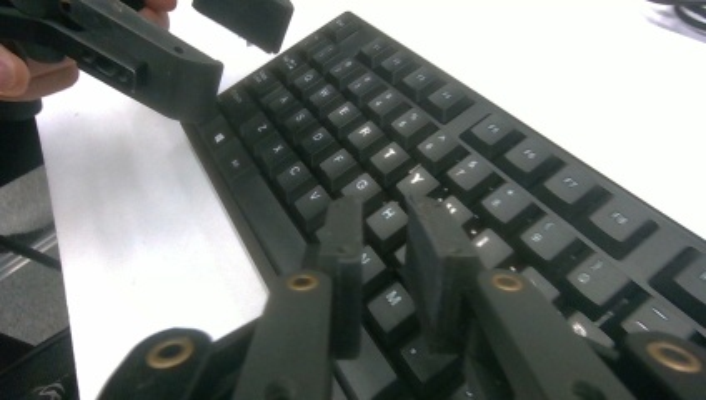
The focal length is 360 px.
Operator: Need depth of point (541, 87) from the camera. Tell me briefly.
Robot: Estimated at 18.9 centimeters.
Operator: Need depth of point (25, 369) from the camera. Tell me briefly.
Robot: Estimated at 29.6 centimeters.
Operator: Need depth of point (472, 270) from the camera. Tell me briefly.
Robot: Estimated at 7.3 centimeters.
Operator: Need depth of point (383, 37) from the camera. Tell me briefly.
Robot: Estimated at 20.8 centimeters.
